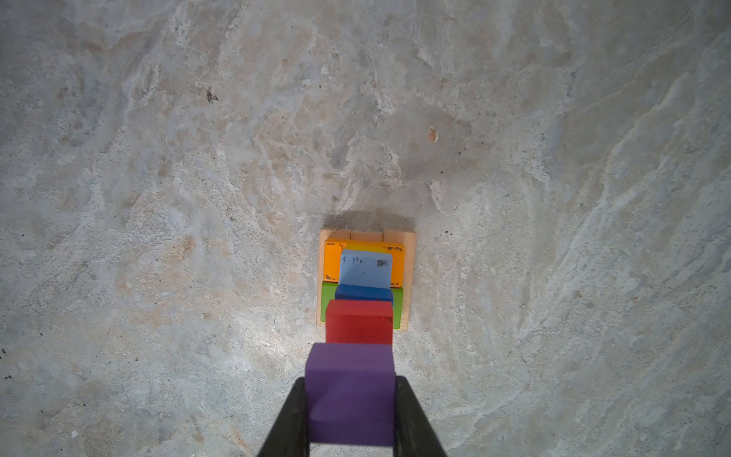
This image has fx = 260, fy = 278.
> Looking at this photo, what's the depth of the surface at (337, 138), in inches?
7.9 inches
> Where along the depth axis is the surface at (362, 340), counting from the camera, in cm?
11.7 centimetres
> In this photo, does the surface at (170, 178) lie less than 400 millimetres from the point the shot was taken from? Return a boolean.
true
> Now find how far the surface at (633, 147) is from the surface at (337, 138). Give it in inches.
8.6 inches
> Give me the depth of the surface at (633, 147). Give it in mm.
186 millimetres
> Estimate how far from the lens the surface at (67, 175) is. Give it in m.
0.222 metres
